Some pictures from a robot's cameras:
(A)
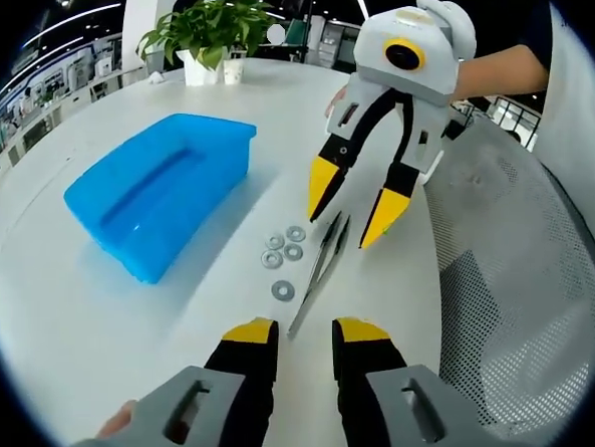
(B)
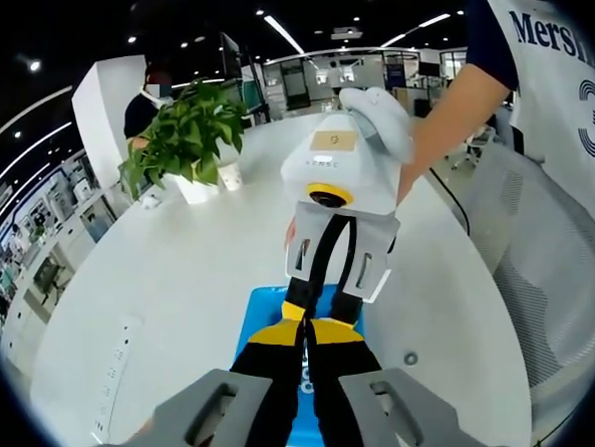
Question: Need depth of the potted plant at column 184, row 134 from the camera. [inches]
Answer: 16.0

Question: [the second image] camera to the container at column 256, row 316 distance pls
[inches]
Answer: 8.8

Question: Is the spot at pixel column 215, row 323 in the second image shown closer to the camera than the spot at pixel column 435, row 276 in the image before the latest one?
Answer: No.

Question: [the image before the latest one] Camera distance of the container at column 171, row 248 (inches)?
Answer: 5.2

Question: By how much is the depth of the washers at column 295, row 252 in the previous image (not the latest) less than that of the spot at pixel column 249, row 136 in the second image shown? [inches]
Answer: 42.5

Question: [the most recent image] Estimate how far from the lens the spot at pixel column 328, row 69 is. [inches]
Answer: 182.1

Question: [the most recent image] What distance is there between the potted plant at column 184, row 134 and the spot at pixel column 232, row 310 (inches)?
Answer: 15.3

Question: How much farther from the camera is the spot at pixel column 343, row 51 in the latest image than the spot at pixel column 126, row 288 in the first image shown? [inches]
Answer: 160.9

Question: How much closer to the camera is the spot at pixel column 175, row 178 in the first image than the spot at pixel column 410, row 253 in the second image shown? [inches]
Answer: 3.5

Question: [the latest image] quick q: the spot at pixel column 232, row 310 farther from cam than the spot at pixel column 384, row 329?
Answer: Yes.

